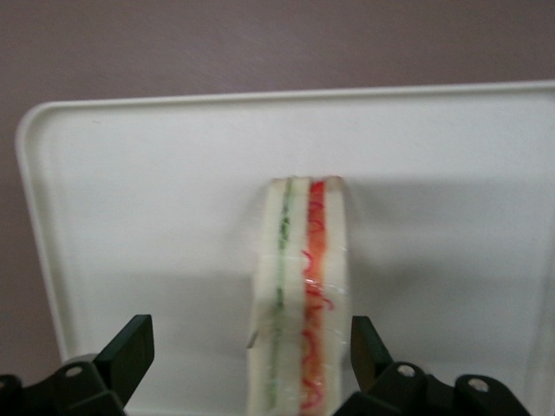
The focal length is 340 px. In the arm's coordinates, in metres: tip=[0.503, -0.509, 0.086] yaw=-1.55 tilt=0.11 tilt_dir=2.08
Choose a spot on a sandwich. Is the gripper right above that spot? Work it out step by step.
Sandwich: at (299, 294)
Spot straight below the gripper: (258, 309)
Error right in the image ≈ 0.021 m
Error up in the image ≈ 0.009 m
Image right, in the arm's axes = (cos(yaw), sin(yaw)) = (cos(-1.55), sin(-1.55)) = (0.021, -1.000)
Image up, in the arm's axes = (-sin(yaw), cos(yaw)) = (1.000, 0.021)
Move = error right * image right + error up * image up = 0.021 * (0.021, -1.000) + 0.009 * (1.000, 0.021) = (0.009, -0.021) m
Goal = tip + move = (0.503, -0.509) + (0.009, -0.021) = (0.512, -0.530) m
Length of the move = sqrt(0.009^2 + (-0.021)^2) = 0.023 m
Lined up (within 0.02 m)? 0.023 >= 0.02, so no
